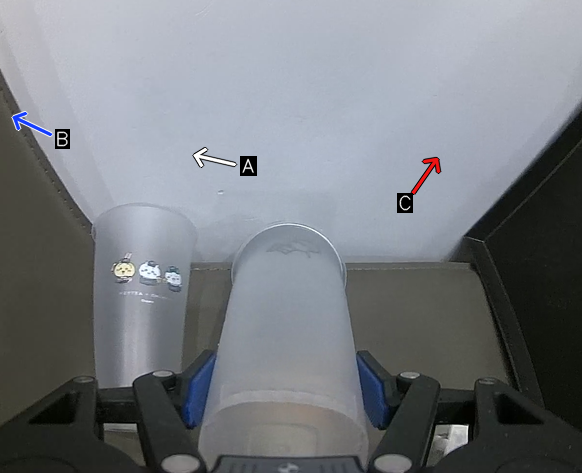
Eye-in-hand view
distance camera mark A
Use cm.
28.5 cm
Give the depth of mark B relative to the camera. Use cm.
16.3 cm
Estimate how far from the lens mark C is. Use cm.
30.9 cm
